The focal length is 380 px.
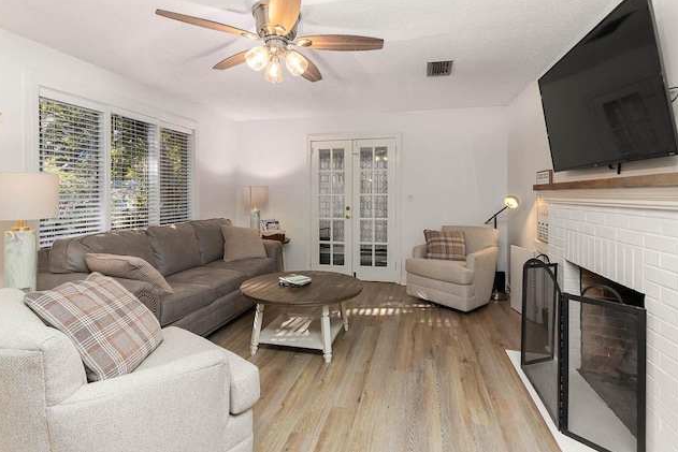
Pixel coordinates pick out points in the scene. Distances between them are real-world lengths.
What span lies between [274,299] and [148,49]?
2195mm

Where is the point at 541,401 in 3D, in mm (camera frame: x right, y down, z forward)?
(1158, 1004, 2189)

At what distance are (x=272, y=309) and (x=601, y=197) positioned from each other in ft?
10.1

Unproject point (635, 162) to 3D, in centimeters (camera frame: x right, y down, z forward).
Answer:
(167, -36, 215)

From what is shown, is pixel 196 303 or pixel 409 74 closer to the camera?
pixel 196 303

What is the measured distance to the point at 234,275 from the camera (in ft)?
11.7

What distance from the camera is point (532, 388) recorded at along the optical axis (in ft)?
7.66

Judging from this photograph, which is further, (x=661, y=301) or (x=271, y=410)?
(x=271, y=410)

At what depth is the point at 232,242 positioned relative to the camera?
14.4ft

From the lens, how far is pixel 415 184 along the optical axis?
521cm

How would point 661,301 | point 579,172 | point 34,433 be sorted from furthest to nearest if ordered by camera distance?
1. point 579,172
2. point 661,301
3. point 34,433

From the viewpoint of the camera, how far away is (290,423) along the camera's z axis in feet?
6.58

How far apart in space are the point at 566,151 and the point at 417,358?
183 cm

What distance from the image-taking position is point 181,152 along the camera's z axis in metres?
4.63

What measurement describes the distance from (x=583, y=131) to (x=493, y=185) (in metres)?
2.66

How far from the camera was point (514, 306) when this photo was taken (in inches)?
158

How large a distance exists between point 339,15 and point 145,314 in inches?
82.3

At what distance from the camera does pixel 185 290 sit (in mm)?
2942

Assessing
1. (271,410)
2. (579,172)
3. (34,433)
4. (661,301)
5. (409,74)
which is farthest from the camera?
(409,74)

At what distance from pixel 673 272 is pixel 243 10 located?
2566 millimetres

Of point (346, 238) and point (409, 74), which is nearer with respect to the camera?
point (409, 74)

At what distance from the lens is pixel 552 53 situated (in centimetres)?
309

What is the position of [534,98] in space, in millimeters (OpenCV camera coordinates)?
(1972, -1289, 3843)
